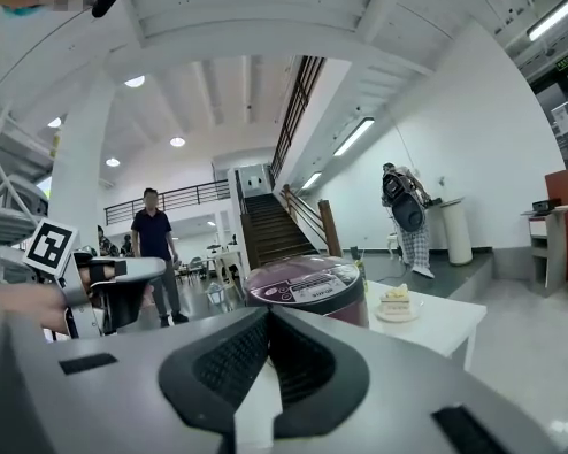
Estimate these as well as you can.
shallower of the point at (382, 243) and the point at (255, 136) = The point at (382, 243)
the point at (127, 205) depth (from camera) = 592 centimetres
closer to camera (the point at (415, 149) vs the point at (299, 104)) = The point at (415, 149)
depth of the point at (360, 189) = 375 centimetres
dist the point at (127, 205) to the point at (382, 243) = 937 centimetres
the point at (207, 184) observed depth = 678 centimetres
